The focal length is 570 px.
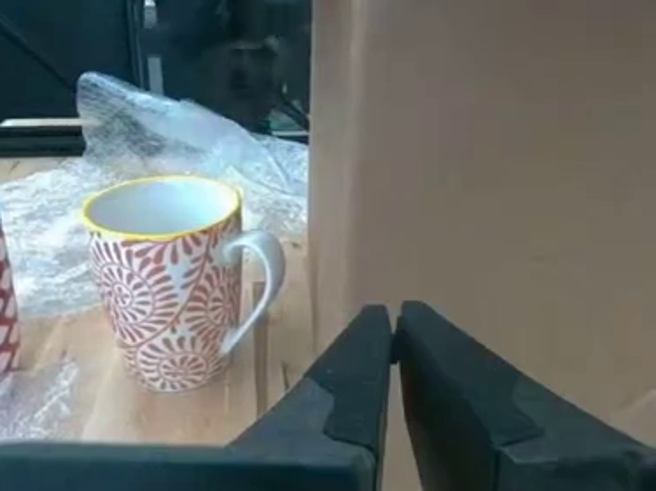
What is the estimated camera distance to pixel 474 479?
0.214ft

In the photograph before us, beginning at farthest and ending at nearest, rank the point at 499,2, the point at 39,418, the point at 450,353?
the point at 39,418 > the point at 499,2 > the point at 450,353

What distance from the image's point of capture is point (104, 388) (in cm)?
34.1

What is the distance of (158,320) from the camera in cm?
30.6

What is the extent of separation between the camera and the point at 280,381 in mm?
350

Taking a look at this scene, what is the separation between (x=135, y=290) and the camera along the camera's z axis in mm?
296

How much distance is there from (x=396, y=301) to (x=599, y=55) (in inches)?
3.88

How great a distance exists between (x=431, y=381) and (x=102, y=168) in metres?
0.583

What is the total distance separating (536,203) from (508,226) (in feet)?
0.037

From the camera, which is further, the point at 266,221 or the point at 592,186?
the point at 266,221

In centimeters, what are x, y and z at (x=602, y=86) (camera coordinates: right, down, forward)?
(8.0, -4.6, 16.1)

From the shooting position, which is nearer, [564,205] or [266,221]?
[564,205]

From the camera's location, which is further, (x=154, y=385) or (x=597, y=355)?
(x=154, y=385)

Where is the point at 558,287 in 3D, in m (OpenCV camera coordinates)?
(0.078, 0.014, 0.192)

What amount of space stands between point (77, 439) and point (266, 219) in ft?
0.963

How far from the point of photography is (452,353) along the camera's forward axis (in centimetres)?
8.1

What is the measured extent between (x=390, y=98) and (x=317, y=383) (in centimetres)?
11.4

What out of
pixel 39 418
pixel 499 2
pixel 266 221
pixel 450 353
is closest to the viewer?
pixel 450 353

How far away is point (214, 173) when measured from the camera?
591mm

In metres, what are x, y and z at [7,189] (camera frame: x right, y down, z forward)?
(-0.343, -0.060, 0.606)

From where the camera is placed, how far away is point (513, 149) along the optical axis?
171 millimetres

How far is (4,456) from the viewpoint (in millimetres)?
35

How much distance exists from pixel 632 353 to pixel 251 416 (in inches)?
7.97
